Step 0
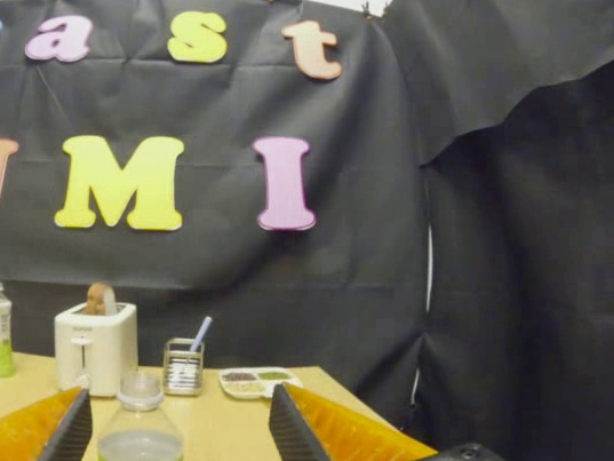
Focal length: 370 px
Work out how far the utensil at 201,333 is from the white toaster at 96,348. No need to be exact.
207 millimetres.

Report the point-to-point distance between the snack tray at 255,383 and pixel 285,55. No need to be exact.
1014 millimetres.

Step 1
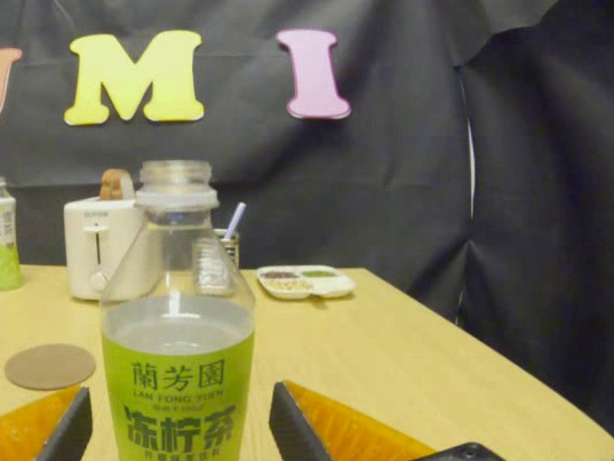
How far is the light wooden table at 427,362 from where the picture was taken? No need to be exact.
351 millimetres.

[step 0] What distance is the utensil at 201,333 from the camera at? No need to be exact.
652 millimetres.

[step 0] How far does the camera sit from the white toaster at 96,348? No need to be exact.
498 millimetres.

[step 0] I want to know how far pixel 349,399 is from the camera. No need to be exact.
577 millimetres.

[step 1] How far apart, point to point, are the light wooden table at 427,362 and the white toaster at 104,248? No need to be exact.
445 millimetres.

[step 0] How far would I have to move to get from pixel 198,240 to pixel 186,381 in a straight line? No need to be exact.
401 millimetres.

